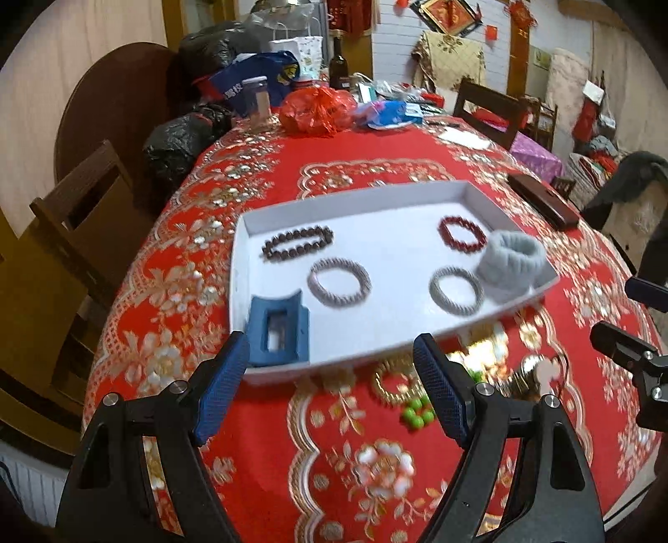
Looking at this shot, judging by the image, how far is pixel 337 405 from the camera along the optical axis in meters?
0.183

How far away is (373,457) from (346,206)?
0.938 ft

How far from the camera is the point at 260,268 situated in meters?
0.284

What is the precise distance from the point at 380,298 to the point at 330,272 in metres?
0.061

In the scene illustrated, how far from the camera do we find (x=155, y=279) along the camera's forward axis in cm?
28.9

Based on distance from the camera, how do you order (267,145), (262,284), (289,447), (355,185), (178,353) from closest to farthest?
(289,447)
(178,353)
(262,284)
(355,185)
(267,145)

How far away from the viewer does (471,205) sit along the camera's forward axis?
0.342 metres

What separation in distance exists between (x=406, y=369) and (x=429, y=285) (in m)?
0.093

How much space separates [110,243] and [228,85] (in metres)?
0.605

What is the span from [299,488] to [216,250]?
28.7cm

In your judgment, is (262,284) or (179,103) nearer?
(262,284)

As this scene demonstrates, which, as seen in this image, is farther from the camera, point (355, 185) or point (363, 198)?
point (355, 185)

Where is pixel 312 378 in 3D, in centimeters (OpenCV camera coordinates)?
(-1.4, 8.6, 19.9)

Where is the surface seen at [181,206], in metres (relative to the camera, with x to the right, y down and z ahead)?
(-0.279, -0.127, 0.414)

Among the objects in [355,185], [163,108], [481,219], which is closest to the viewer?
[481,219]

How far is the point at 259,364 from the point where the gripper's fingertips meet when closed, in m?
0.084

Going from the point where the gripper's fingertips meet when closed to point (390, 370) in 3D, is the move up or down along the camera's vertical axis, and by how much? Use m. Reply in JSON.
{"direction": "down", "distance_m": 0.045}

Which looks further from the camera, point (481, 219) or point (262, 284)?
point (481, 219)

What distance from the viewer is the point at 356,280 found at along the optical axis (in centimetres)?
26.1

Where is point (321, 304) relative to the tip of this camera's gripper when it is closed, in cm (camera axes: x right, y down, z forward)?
(-0.9, -0.6, 11.5)

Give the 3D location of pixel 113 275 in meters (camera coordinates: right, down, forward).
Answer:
(-0.616, 0.003, 0.538)

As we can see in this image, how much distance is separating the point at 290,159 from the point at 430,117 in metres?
0.568

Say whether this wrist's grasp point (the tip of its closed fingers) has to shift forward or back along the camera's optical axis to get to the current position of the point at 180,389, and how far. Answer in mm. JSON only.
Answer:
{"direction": "back", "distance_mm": 61}

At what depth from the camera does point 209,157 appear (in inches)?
22.58

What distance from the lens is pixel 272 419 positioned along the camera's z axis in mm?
176

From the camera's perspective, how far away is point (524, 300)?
197 millimetres

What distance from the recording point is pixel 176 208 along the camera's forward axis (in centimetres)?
41.1
